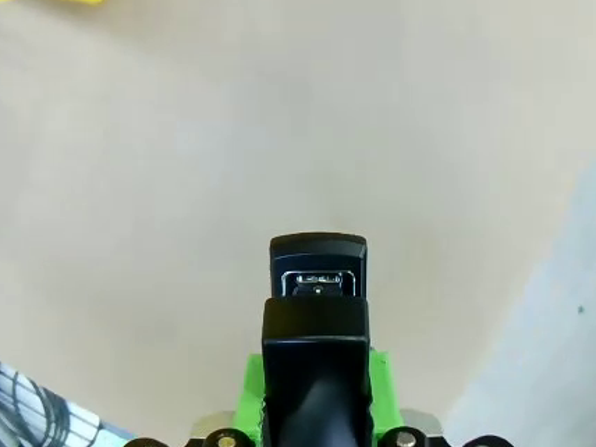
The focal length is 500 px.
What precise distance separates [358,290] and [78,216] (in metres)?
0.35

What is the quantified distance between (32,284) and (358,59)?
35.9 centimetres

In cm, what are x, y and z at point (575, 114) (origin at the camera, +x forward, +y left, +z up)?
(41.3, -25.6, 10.2)

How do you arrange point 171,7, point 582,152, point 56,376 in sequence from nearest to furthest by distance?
point 171,7
point 582,152
point 56,376

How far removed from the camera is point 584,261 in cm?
137.3

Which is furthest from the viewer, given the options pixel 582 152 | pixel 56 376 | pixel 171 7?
pixel 56 376

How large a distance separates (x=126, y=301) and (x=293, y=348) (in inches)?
14.15

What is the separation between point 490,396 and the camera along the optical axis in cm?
144.4

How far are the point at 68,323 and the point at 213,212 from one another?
0.589ft

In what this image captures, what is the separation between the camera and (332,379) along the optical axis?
116mm

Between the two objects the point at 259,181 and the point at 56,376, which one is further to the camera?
the point at 56,376

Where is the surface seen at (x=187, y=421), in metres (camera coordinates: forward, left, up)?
(0.457, 0.108, -0.191)

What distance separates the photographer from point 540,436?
4.847 feet

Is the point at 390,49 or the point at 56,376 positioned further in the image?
the point at 56,376

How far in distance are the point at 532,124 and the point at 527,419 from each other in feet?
4.57

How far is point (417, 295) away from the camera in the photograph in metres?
0.44

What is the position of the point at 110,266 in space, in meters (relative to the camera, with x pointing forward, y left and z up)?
(0.431, 0.167, -0.038)

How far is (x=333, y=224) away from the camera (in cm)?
42.7

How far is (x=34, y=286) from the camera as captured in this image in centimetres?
43.3

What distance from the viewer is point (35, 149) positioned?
412mm

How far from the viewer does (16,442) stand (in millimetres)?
580

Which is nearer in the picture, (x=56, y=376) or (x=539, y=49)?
(x=539, y=49)

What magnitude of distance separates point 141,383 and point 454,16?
17.26 inches
